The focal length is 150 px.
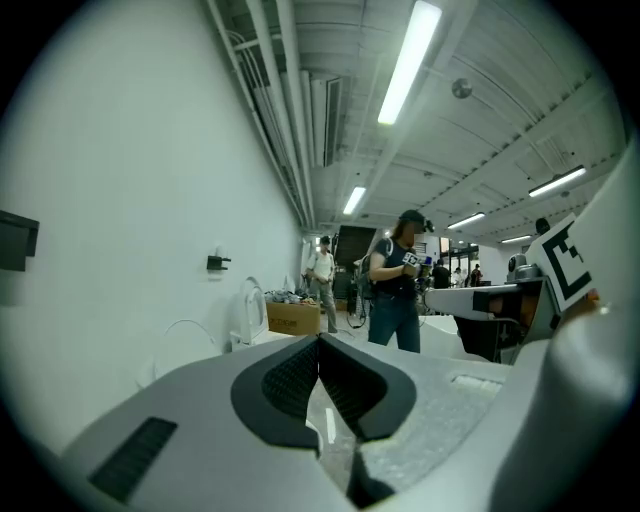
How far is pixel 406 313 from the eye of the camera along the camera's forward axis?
100.4 centimetres

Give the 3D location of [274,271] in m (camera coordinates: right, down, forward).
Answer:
(-0.759, 0.260, 2.469)

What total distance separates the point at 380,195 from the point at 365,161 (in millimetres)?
1110

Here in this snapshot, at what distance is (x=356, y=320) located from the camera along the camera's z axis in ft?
10.64

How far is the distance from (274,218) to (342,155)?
56.41 inches

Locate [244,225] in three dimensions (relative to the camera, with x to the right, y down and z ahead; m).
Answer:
(-0.751, -0.306, 1.403)

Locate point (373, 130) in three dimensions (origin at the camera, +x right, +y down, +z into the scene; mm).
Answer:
(680, -1592, 1526)

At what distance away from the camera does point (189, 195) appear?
689 millimetres

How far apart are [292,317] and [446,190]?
3586 millimetres

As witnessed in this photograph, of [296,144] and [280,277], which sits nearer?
[296,144]

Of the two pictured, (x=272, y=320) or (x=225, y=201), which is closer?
(x=225, y=201)

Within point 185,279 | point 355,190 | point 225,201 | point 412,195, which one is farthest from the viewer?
point 412,195

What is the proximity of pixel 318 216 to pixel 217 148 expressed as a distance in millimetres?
3528

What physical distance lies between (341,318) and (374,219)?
2.80 m

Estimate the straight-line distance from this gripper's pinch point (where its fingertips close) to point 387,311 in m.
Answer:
1.08

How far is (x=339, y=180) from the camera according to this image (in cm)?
269.0

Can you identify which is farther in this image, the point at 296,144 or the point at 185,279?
the point at 296,144

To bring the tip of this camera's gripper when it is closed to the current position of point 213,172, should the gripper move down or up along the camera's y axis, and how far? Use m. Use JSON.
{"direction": "up", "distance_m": 0.640}

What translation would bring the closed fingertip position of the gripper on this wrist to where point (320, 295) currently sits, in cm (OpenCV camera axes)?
(0.4, 58.9, 229.4)

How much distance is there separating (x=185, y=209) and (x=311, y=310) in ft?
5.05

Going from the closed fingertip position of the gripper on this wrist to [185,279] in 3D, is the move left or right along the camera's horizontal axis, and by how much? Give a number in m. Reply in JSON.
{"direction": "left", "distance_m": 0.803}

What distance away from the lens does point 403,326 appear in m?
1.03

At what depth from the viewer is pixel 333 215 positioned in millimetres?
4136

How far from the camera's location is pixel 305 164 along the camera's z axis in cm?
184.5

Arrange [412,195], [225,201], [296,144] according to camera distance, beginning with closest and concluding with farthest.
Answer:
1. [225,201]
2. [296,144]
3. [412,195]

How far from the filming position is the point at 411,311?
1.02 metres

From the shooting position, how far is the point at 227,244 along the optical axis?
114.8 cm
